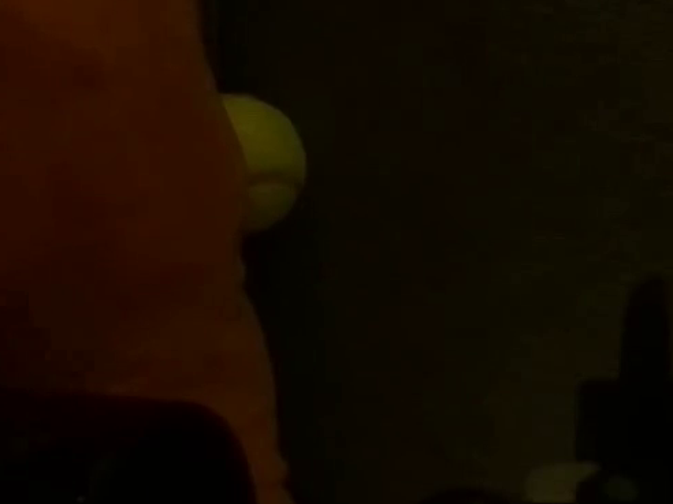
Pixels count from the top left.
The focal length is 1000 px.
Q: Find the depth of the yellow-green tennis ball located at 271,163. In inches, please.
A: It's about 16.9 in away.
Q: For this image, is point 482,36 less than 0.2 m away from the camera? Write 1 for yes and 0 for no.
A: 0
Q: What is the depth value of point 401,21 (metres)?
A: I'd estimate 0.411 m.
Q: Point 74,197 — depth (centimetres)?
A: The camera is 29.6 cm from point 74,197.
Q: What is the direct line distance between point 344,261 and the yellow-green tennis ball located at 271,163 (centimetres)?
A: 6.1 cm or so.
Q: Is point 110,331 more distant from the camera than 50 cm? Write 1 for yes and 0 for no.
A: 0
